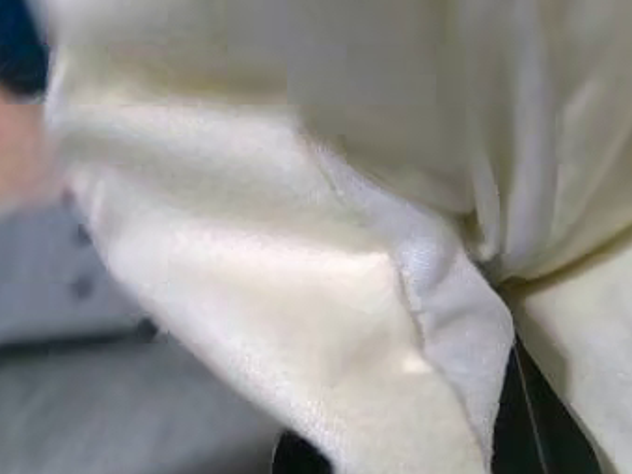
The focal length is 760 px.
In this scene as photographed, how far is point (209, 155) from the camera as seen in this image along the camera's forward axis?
76 mm

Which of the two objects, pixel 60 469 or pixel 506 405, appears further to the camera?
pixel 60 469

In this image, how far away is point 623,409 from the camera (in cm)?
8.2

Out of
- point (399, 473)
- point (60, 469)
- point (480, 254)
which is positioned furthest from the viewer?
point (60, 469)

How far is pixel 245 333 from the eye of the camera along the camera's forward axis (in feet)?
0.243

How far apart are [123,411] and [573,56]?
0.435 feet

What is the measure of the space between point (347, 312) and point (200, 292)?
0.015m

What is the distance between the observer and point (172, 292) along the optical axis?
77 mm

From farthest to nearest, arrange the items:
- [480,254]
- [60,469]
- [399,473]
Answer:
[60,469]
[480,254]
[399,473]

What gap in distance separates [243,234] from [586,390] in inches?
1.64

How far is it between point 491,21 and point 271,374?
0.126 ft

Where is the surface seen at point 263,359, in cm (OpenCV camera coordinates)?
(-0.5, 1.1, 7.2)

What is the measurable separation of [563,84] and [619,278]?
26mm

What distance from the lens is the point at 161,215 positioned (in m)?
0.078

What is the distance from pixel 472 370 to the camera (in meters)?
0.072

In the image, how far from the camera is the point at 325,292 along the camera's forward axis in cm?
7.5

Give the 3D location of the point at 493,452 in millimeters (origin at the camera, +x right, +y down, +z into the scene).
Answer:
(16, 20, 70)

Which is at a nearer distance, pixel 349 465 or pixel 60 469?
pixel 349 465

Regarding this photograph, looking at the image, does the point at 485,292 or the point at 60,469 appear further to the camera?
the point at 60,469

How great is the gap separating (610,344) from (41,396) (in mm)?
138

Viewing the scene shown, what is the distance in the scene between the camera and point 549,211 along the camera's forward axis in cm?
8.3

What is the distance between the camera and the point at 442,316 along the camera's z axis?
73 mm

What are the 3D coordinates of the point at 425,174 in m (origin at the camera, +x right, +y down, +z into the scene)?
(0.012, -0.007, 0.081)
